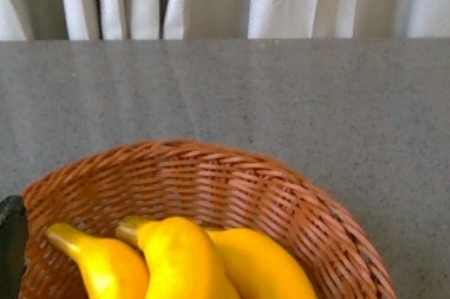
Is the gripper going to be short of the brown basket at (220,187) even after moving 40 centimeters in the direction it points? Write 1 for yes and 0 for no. 0
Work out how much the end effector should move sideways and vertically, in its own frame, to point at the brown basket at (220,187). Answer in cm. left by 0.2 centimeters, down by 16.7 centimeters
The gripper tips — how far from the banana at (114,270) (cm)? approx. 22.1 centimeters
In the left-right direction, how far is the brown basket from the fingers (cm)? left by 0.2 centimeters
